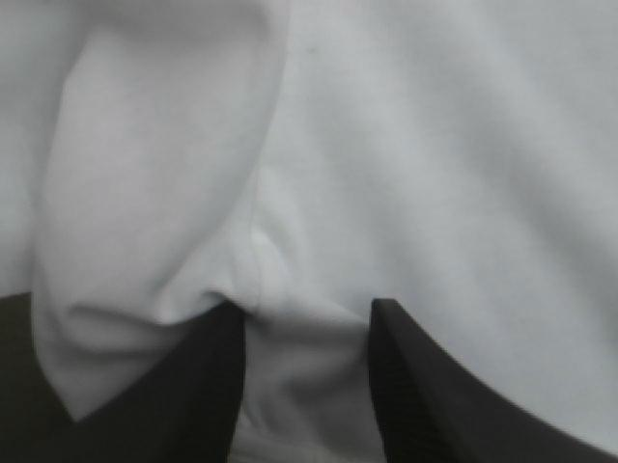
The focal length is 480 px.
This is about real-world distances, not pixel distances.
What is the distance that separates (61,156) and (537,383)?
5.18 inches

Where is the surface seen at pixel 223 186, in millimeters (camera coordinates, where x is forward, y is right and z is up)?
(113, -19, 5)

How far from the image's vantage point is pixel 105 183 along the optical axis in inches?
4.36

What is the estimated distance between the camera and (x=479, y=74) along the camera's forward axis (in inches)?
4.72

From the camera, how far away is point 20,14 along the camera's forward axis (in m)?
0.109

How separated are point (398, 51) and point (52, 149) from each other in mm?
85

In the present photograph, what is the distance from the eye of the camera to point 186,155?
0.112 m

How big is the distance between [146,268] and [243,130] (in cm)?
3.9

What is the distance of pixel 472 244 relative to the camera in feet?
0.403

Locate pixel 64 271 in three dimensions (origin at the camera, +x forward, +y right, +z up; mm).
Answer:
(109, -55, -14)

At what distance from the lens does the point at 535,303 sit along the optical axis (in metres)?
0.126

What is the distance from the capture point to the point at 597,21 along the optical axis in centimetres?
12.3

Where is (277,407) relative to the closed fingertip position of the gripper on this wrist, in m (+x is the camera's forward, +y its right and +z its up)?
(0.001, -0.009, -0.019)

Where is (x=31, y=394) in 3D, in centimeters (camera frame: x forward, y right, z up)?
(11.5, -6.5, -4.5)

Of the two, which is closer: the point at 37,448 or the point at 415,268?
the point at 37,448

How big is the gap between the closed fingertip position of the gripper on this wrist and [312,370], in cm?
1.0

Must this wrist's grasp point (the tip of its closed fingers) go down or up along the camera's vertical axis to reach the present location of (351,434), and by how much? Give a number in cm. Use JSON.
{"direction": "down", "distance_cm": 2.7}

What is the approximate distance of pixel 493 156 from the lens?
122 millimetres

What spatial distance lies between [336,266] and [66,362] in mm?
68

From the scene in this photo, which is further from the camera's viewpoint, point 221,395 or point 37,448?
point 221,395

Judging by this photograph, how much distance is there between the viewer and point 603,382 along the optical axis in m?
0.130

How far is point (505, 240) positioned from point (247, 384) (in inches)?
2.96

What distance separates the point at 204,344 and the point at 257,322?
0.027 m

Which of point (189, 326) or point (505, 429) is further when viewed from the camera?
point (189, 326)

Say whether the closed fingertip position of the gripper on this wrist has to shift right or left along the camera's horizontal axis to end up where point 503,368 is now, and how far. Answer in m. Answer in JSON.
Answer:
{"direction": "right", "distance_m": 0.050}
